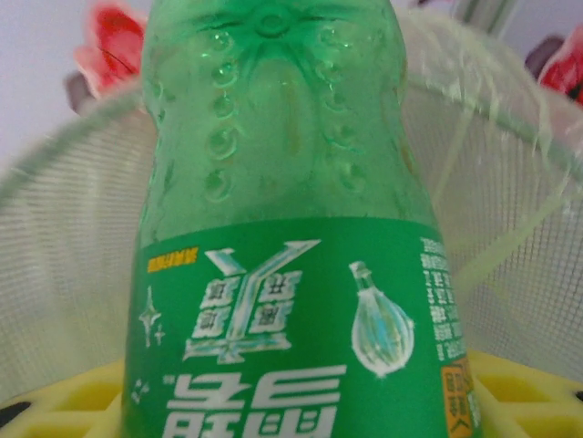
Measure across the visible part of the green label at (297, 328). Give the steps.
Physical span ≈ 6.0 cm
Edge pixels: (129, 328), (459, 328)
Apparent span = 459 - 129 = 330 px
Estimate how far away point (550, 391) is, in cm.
6.3
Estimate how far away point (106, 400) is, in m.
0.071
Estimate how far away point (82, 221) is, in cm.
16.1
